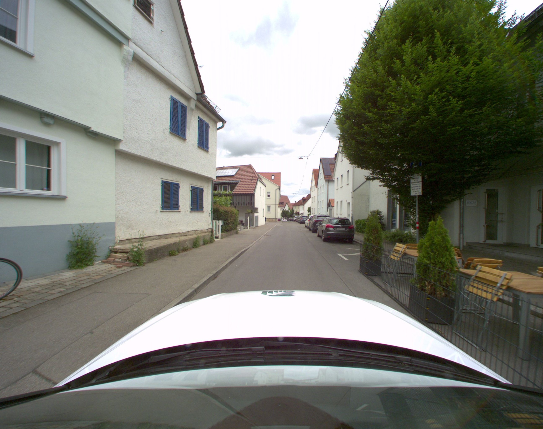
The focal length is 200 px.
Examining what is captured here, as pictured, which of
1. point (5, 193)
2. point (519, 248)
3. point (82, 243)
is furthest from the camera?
point (519, 248)

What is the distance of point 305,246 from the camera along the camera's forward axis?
9991mm

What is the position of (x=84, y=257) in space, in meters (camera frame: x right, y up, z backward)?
(-4.57, -1.04, -4.87)

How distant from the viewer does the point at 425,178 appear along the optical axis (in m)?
7.89

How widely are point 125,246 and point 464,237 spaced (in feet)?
38.8

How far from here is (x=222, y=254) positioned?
7114mm

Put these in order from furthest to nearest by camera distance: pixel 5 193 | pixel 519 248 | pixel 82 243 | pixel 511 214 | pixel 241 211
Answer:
pixel 241 211
pixel 511 214
pixel 519 248
pixel 82 243
pixel 5 193

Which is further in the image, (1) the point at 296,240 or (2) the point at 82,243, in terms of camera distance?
(1) the point at 296,240

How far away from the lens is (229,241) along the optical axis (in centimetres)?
1101

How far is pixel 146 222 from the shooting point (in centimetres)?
672

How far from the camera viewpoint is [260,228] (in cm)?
2176

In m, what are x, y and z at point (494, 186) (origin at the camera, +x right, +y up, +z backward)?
(8.51, 1.04, -7.89)

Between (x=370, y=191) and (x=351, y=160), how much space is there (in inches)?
332

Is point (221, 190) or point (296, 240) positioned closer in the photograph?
point (296, 240)

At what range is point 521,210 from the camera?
7.50 metres

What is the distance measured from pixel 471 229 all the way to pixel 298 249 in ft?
22.1

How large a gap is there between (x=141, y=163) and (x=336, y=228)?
952 centimetres

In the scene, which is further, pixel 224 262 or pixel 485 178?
pixel 485 178

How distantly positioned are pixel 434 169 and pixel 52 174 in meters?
10.8

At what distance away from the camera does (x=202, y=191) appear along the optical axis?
9.60 m

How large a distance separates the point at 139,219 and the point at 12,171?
2.74 meters

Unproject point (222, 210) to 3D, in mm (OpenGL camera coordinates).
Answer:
(-3390, 197, -13040)

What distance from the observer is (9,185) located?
412 cm
